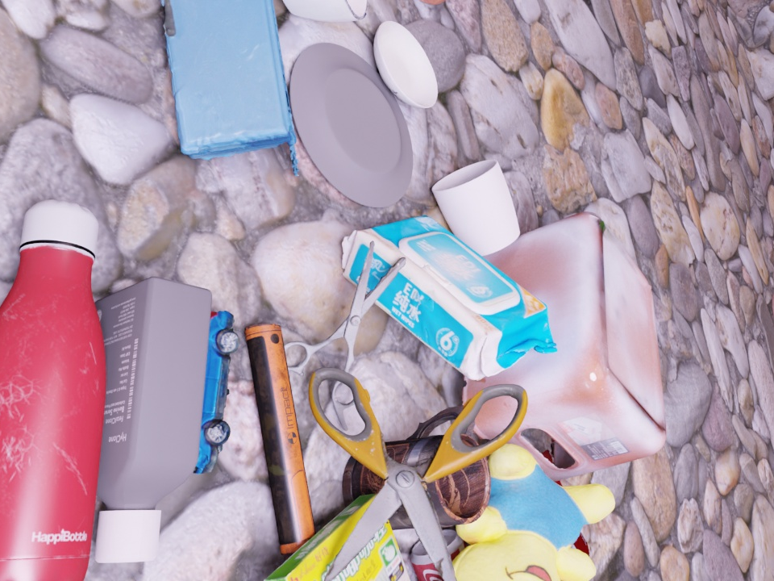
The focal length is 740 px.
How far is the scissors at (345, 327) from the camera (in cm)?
65.6
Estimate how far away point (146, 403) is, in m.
0.461
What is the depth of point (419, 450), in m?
0.620
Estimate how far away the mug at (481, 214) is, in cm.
86.4
